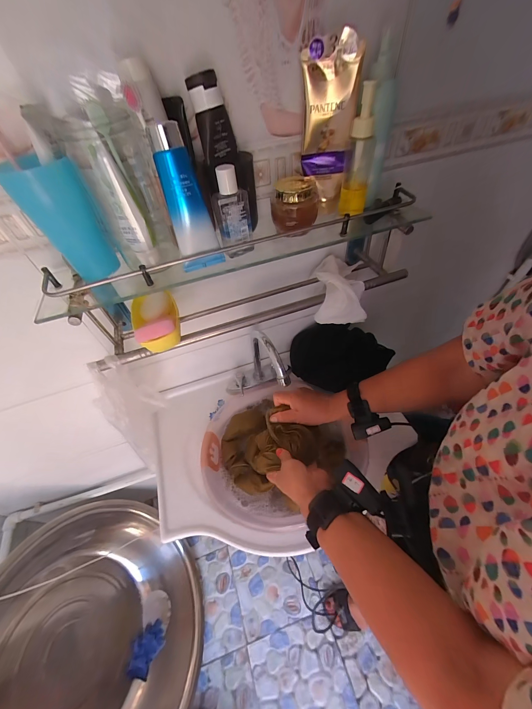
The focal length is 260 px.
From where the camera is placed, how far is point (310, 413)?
506mm

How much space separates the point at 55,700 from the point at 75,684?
0.172ft

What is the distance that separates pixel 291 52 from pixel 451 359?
0.451 metres

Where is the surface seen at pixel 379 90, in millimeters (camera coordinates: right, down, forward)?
(141, -329, 324)

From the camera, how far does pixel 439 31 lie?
340 mm

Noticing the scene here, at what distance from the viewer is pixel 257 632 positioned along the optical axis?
94.0cm

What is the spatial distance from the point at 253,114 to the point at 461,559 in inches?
23.55

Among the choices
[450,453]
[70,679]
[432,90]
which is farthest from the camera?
[70,679]

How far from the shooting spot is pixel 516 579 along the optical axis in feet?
0.607

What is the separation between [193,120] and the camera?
0.338 m

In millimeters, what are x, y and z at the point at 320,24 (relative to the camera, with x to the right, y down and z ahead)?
(67, -406, 320)

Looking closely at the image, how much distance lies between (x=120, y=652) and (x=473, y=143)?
5.638 feet

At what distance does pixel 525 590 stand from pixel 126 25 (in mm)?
616

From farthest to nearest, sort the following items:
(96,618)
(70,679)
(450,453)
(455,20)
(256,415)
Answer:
1. (96,618)
2. (70,679)
3. (256,415)
4. (455,20)
5. (450,453)

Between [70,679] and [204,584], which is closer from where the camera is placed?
[70,679]

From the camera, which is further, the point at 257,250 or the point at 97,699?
the point at 97,699

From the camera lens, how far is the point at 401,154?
1.488ft

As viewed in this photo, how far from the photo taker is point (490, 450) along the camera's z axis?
0.253 metres

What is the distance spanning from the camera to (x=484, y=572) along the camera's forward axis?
210 millimetres

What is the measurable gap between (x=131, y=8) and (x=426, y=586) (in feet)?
2.150

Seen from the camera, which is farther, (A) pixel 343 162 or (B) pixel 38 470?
(B) pixel 38 470

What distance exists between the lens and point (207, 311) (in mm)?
488

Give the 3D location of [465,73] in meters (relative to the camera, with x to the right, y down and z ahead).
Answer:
(0.303, -0.426, 0.395)
